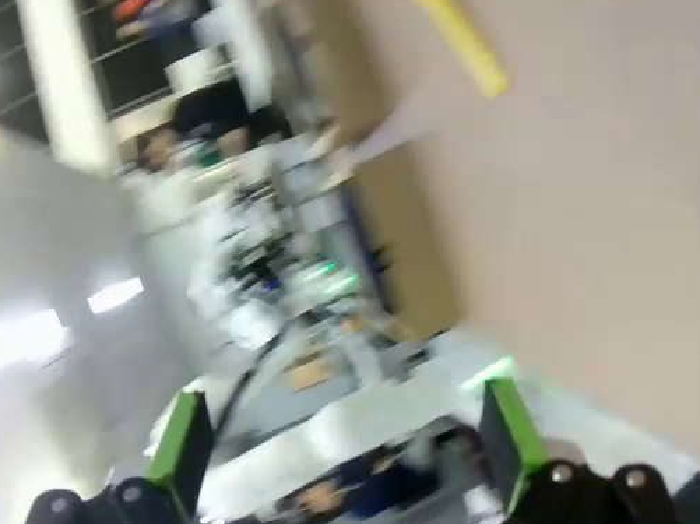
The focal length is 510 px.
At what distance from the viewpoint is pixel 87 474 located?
2534mm

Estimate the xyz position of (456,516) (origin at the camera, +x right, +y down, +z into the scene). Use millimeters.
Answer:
(853, 1981, 3534)

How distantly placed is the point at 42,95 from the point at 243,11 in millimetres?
3733

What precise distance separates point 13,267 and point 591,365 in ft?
10.141

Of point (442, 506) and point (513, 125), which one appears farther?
point (442, 506)

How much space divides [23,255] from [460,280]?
301.9 centimetres

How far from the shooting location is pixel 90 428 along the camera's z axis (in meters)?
2.793

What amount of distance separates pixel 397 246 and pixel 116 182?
499.5cm

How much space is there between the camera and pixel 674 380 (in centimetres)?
28.6

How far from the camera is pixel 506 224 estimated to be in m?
0.457

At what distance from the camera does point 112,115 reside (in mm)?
4615

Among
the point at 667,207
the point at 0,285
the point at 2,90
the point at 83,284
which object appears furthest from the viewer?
the point at 2,90

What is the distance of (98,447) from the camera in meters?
2.792

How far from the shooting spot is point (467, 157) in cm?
48.3

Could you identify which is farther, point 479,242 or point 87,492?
point 87,492

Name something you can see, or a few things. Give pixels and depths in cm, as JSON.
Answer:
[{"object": "knife", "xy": [460, 31], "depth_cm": 37.3}]

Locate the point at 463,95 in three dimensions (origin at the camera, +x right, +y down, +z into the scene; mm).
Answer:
(105, -152, 437)

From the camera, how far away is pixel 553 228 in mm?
382
